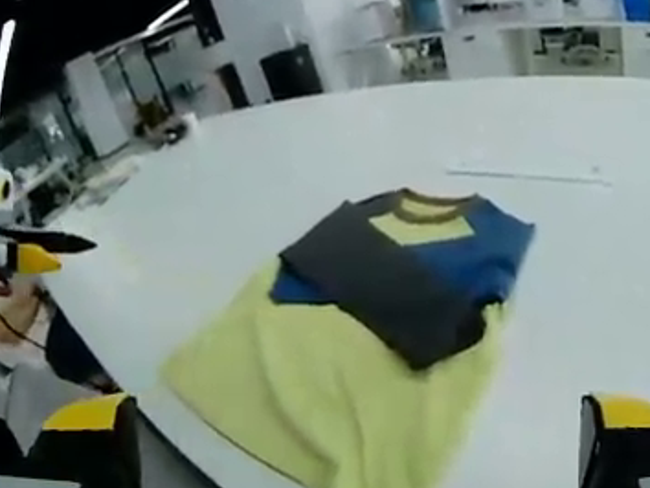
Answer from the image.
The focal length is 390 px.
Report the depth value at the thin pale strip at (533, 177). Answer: Close to 54.1 cm.
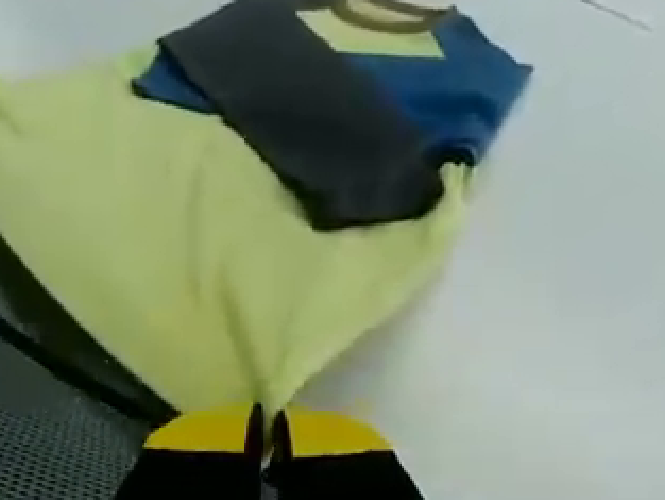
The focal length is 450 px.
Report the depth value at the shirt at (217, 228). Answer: Close to 23.8 cm.
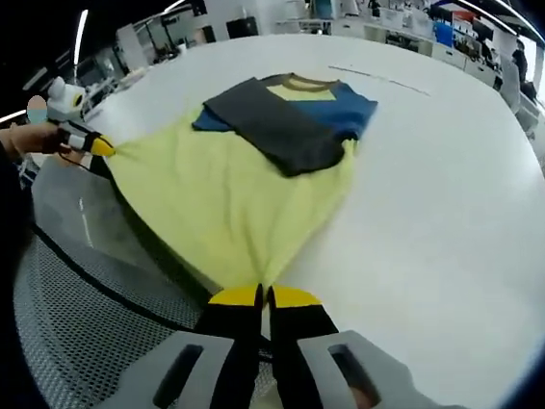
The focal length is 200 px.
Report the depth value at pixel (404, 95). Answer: Close to 33.5 cm.
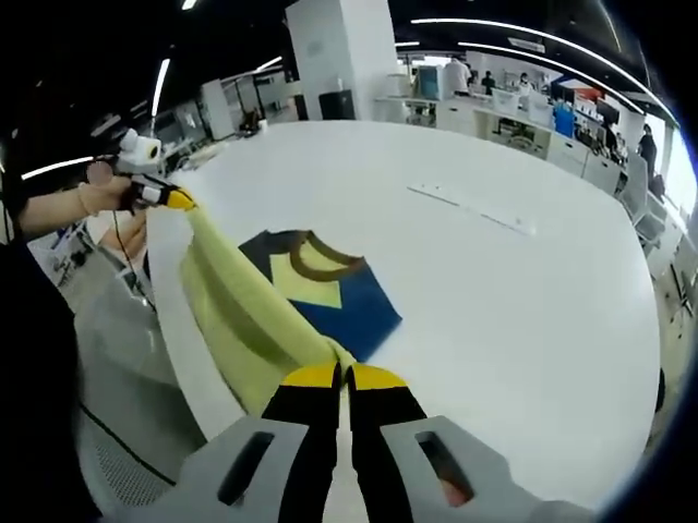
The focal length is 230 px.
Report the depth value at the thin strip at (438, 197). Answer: Close to 45.2 cm.
